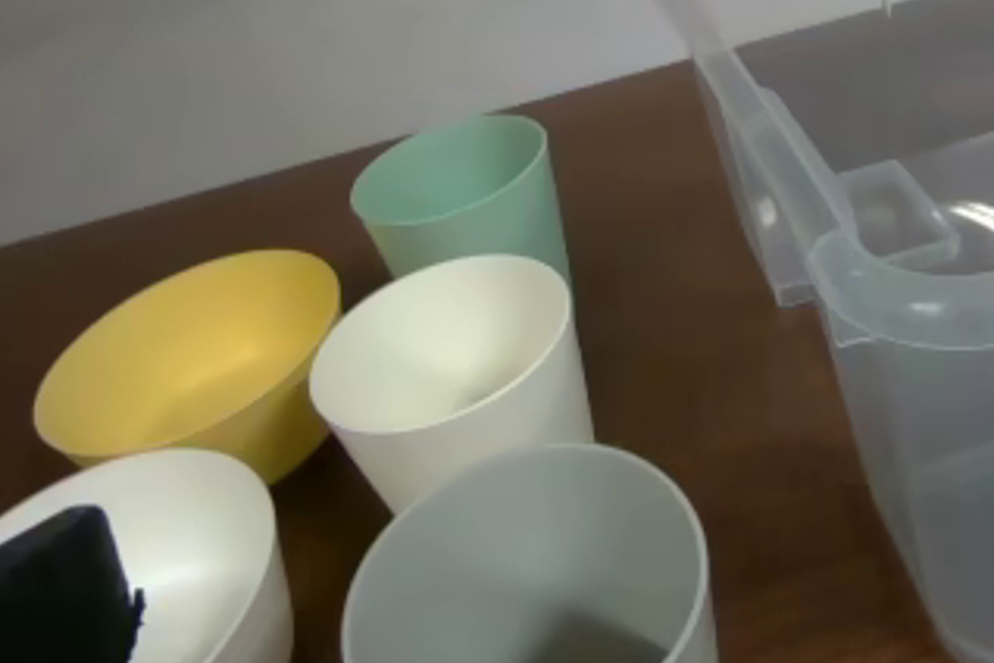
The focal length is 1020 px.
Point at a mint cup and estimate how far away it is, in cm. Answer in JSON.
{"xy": [454, 223], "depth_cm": 34.1}
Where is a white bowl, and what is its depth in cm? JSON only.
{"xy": [185, 498], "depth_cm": 32.7}
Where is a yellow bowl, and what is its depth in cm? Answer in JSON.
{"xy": [176, 373], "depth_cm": 42.9}
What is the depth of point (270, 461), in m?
0.359
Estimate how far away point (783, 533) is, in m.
0.306
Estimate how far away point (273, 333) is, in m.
0.437
